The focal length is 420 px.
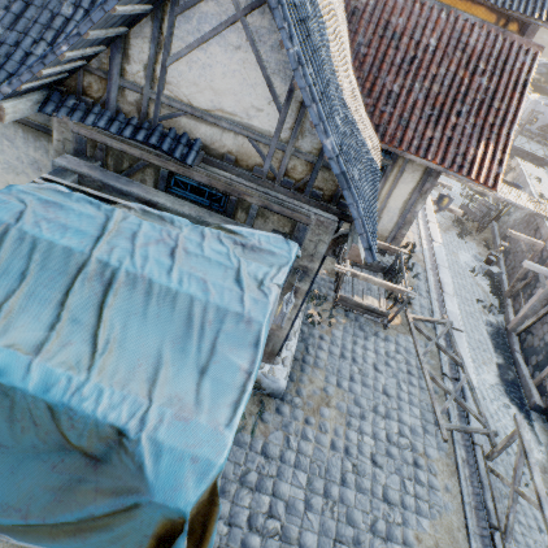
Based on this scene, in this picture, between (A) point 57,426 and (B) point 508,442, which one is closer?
(A) point 57,426

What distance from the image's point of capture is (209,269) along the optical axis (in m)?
4.54

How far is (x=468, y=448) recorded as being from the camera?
773cm

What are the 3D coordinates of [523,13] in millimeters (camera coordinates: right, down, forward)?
(7480, -7792, 11301)

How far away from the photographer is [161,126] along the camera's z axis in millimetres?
5531

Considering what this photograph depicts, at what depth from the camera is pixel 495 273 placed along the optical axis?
20080 mm

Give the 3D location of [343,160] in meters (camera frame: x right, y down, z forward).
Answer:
(0.82, -1.34, 4.70)

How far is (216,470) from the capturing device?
3015 millimetres

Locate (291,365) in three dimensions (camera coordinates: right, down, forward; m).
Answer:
(0.36, 1.69, 8.03)

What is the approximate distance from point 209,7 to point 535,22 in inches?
467

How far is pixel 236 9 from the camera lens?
449 cm

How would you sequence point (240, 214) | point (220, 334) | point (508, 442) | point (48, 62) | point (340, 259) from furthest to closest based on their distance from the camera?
point (340, 259) → point (508, 442) → point (240, 214) → point (48, 62) → point (220, 334)

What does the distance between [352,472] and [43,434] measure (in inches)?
198

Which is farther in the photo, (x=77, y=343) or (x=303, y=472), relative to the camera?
(x=303, y=472)

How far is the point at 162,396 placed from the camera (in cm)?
331

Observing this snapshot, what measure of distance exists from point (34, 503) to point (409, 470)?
18.9ft

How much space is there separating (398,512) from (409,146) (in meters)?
7.20

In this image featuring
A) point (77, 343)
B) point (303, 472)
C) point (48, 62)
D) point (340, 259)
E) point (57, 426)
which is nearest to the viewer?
point (57, 426)

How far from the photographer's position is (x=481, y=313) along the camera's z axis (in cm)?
1755

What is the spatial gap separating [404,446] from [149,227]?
5748mm

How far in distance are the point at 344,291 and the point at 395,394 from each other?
8.92ft

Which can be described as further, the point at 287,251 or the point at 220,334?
the point at 287,251

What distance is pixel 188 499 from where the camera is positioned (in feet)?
9.46
